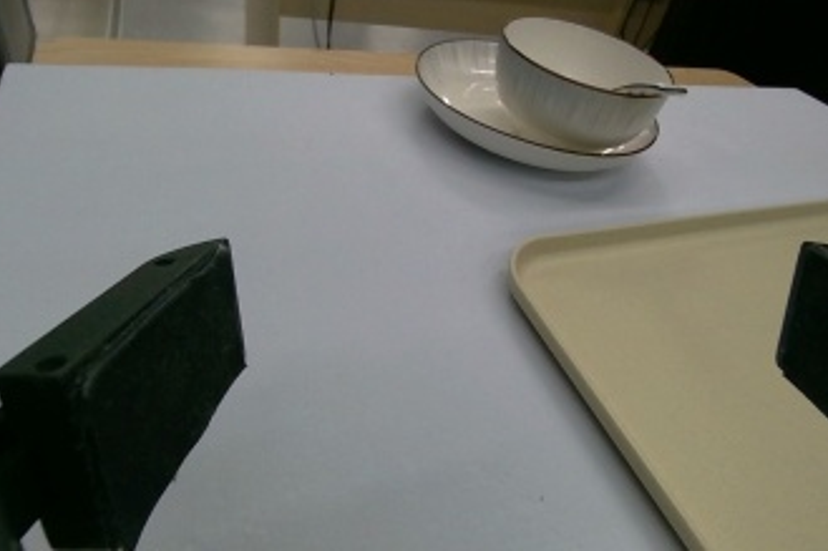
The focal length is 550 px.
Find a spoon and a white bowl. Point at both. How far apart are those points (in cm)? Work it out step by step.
Spoon: pixel (643, 89), depth ≈ 31.4 cm
White bowl: pixel (600, 61), depth ≈ 39.4 cm
Offset across the image ≈ 4.3 cm
Depth offset = 39.4 - 31.4 = 8.0 cm
Total distance = √(offset across the image² + depth offset²) = √(4.3² + 8.0²) = 9.1 cm
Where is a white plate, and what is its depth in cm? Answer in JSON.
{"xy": [454, 64], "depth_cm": 43.0}
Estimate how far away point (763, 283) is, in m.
0.318
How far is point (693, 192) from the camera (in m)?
0.397
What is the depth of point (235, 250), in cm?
25.0
